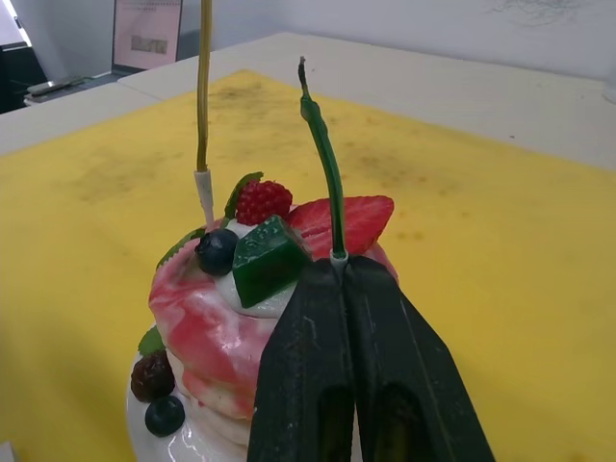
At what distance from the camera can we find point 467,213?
255 mm

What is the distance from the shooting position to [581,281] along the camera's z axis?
0.664 ft

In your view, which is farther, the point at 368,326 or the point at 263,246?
the point at 263,246

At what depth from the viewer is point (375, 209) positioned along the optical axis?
118 millimetres

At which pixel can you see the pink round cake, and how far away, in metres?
[217,322], 0.108 metres

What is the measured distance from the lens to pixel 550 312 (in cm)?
18.7

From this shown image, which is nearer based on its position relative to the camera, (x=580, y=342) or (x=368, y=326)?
(x=368, y=326)

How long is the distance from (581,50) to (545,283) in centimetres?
45.0

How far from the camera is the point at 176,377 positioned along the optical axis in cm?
13.2

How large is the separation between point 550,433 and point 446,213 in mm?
144

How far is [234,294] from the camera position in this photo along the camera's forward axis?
0.11 meters

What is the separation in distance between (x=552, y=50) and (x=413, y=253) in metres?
0.47

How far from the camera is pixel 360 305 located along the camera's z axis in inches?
2.86

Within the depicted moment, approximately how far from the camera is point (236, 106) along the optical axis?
0.43 m

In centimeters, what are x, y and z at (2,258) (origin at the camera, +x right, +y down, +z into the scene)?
(-20.0, 1.9, 24.2)

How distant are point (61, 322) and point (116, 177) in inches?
6.24

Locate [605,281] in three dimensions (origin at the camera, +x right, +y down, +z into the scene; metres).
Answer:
(0.162, 0.029, 0.202)

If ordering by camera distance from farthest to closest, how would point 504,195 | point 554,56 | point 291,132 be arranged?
point 554,56
point 291,132
point 504,195
